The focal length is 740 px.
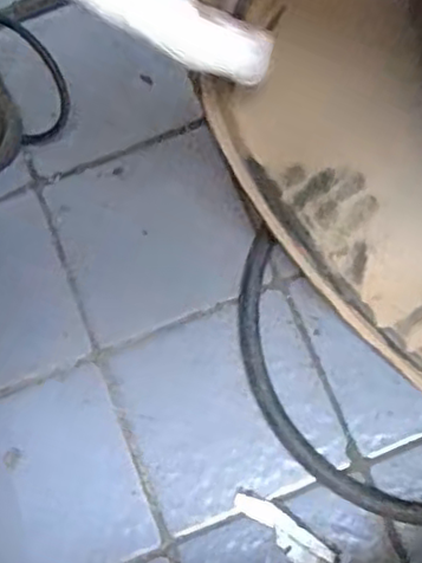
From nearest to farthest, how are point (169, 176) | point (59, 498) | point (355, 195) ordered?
point (355, 195) → point (59, 498) → point (169, 176)

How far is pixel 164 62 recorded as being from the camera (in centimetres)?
61.8

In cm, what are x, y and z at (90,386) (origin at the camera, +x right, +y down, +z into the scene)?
(-9.1, 7.9, 56.0)

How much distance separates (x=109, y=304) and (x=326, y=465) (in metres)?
0.205

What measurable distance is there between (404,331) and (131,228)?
227 mm

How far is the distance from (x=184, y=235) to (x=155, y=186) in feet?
0.163

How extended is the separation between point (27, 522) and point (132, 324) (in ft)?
0.538

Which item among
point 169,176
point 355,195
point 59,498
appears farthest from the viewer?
point 169,176

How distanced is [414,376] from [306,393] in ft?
0.262

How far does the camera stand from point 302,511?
52.4cm

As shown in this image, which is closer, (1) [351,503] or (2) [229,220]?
(1) [351,503]

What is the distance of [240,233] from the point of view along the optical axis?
0.575 metres

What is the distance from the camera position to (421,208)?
0.506m

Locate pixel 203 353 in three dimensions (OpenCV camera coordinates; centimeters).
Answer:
(-0.5, 5.4, 56.1)

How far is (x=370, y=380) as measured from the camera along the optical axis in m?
0.550

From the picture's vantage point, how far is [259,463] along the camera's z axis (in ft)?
1.756

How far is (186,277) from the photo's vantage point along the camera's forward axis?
574 millimetres

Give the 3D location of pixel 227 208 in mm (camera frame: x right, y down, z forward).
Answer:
(13, -57, 585)

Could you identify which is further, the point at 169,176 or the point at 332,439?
the point at 169,176

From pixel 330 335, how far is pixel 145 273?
15.0cm

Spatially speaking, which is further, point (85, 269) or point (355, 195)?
point (85, 269)

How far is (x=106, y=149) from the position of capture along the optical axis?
0.613 m

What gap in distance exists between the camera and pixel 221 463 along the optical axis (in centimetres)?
53.8
